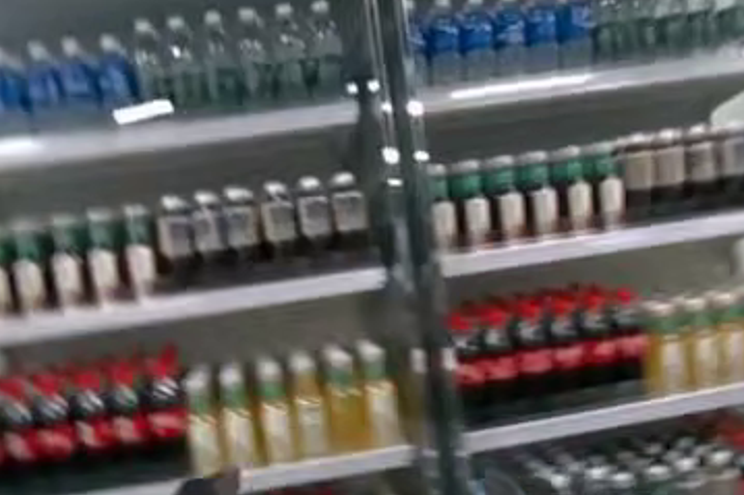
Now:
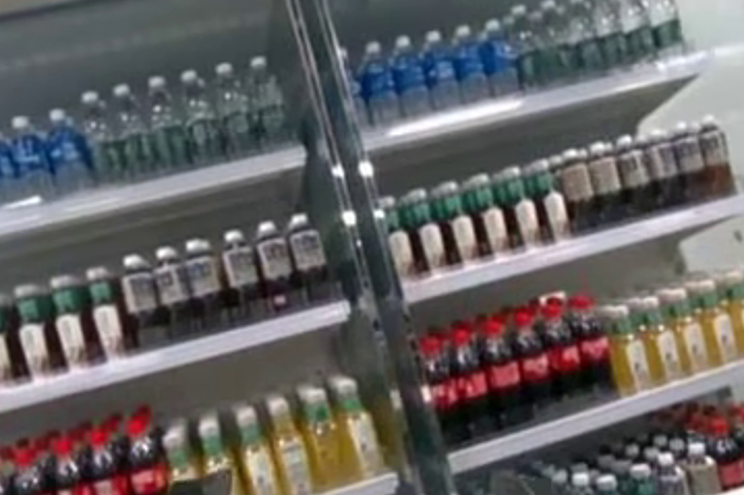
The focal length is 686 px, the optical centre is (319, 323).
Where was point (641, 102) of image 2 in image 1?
[721, 88]
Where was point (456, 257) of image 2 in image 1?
[501, 235]
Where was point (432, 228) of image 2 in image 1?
[479, 202]
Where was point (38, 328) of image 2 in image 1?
[72, 261]
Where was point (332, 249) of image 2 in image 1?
[374, 213]
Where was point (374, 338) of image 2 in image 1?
[406, 309]
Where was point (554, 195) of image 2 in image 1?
[612, 181]
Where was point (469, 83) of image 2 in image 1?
[539, 51]
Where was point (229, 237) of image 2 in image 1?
[270, 188]
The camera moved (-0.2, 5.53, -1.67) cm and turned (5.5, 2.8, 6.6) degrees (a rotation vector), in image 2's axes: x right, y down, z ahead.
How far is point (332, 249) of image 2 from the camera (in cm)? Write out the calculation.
Same point in image 1: (374, 213)
Lens distortion: small
Without the rotation = (374, 213) rotated by (-5.5, -2.8, -6.6) degrees = (331, 276)
Disparity in y = 276 − 249 = 27 px
Pixels from centre = 276 − 323 = -47 px
Depth = (focal length × move down − pixels from centre × move ahead) ÷ disparity = (686 × 5.53 − (-47) × (-1.67)) ÷ 27 = (3793.58 − 78.49) ÷ 27 = 3715.09 ÷ 27 = 137.6 cm
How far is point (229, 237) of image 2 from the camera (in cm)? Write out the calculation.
Same point in image 1: (270, 188)
Lens distortion: small
Without the rotation = (270, 188) rotated by (-5.5, -2.8, -6.6) degrees = (226, 263)
Disparity in y = 263 − 237 = 26 px
Pixels from centre = 263 − 323 = -60 px
Depth = (focal length × move down − pixels from centre × move ahead) ÷ disparity = (686 × 5.53 − (-60) × (-1.67)) ÷ 26 = (3793.58 − 100.2) ÷ 26 = 3693.38 ÷ 26 = 142.1 cm
